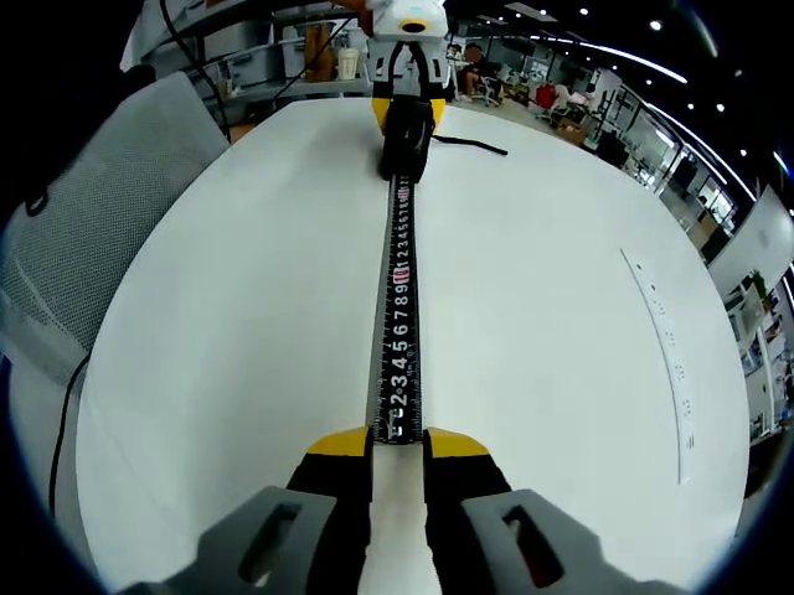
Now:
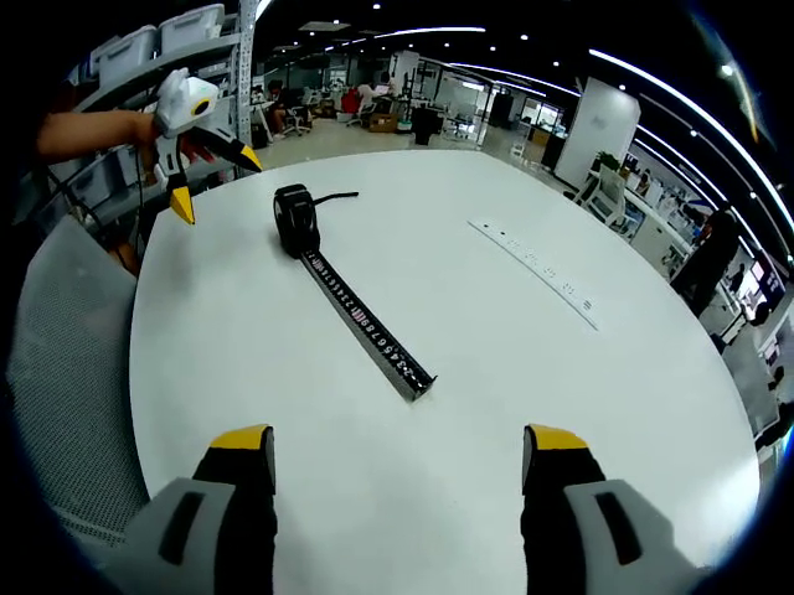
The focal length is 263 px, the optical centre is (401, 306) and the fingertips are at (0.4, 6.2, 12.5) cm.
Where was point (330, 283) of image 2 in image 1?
[401, 218]
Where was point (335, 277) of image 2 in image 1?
[410, 214]
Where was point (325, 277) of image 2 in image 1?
[401, 209]
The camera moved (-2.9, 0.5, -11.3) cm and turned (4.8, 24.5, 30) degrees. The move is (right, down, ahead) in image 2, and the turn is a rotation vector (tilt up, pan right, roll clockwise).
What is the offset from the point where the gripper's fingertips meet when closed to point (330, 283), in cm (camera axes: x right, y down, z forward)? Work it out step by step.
Same point in image 1: (401, 218)
Lens distortion: small
Without the rotation = (401, 218) rotated by (-4.8, -24.5, -30) degrees = (242, 275)
Parallax in x = 242 - 330 = -88 px
Pixels from centre = 242 - 401 = -159 px
Depth = (focal length * move right - pixels from centre * move ahead) / parallax = (263 * (-2.9) - (-159) * (-11.3)) / (-88) = (-762.7 - 1796.7) / (-88) = -2559.4 / (-88) = 29.1 cm
Right of the camera ≈ -8.1 cm
Down from the camera ≈ -2.7 cm
Offset = (right, down, depth) - fingertips = (-8.1, -2.7, 29.1) - (0.4, 6.2, 12.5) = (-8.5, -8.9, 16.6) cm
Between the fingers? no
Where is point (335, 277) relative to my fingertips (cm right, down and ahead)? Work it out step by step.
Same point in image 1: (410, 214)
Lens distortion: small
Without the rotation = (410, 214) rotated by (-4.8, -24.5, -30) degrees = (250, 268)
Parallax in x = 250 - 335 = -85 px
Pixels from centre = 250 - 401 = -151 px
Depth = (focal length * move right - pixels from centre * move ahead) / parallax = (263 * (-2.9) - (-151) * (-11.3)) / (-85) = (-762.7 - 1706.3) / (-85) = -2469 / (-85) = 29.0 cm
Right of the camera ≈ -7.5 cm
Down from the camera ≈ -3.4 cm
Offset = (right, down, depth) - fingertips = (-7.5, -3.4, 29.0) - (0.4, 6.2, 12.5) = (-7.9, -9.6, 16.5) cm
Between the fingers? no
